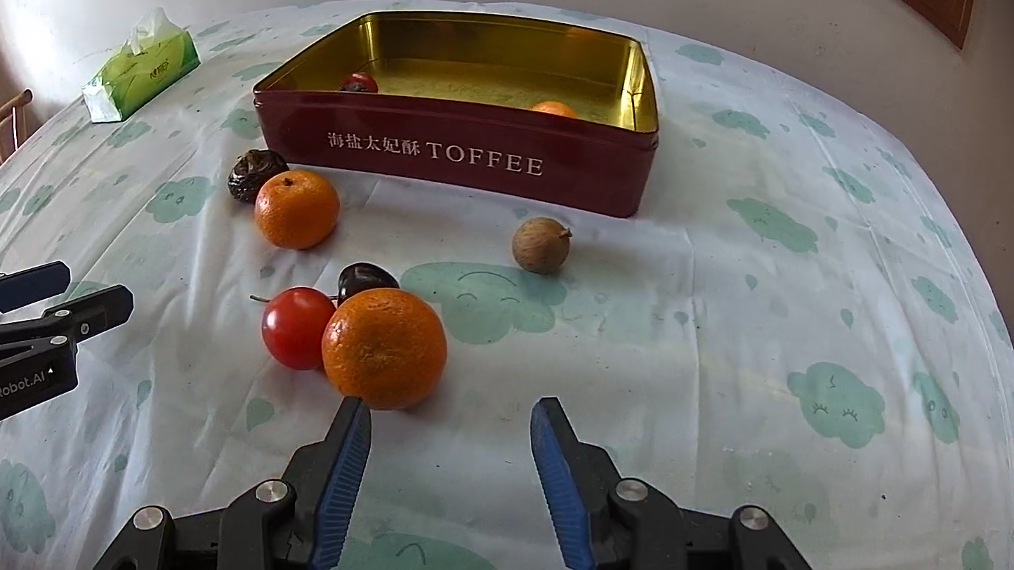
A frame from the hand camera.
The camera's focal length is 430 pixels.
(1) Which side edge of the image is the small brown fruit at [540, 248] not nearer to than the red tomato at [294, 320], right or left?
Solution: left
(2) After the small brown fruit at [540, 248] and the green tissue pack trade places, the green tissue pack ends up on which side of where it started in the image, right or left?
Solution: right
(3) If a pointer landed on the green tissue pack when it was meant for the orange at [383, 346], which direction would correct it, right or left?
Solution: right
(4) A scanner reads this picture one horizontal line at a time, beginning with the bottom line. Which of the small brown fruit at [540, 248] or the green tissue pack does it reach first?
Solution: the small brown fruit
